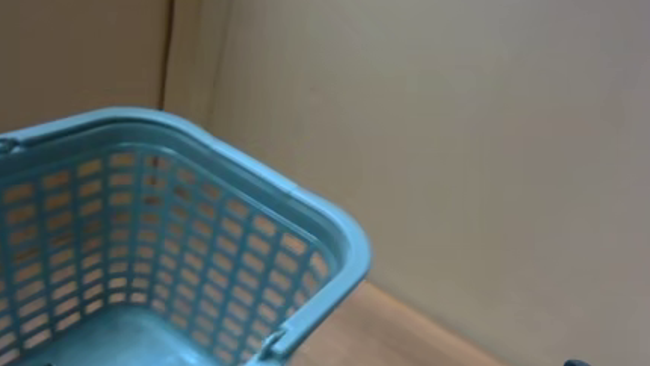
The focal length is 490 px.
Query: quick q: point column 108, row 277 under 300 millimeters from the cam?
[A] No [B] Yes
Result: A
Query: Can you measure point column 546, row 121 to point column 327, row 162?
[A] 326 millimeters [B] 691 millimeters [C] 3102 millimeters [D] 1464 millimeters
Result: A
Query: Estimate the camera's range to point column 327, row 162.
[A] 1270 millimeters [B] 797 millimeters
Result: B
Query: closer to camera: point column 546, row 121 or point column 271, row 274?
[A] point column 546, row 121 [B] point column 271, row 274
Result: B
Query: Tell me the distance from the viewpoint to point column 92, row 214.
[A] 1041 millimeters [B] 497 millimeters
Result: B
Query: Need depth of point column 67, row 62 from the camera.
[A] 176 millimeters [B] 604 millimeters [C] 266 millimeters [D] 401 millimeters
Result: B
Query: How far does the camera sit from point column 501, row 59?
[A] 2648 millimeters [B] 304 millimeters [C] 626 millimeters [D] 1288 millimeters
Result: C
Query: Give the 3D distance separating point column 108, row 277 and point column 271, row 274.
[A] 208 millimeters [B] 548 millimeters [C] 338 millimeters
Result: A
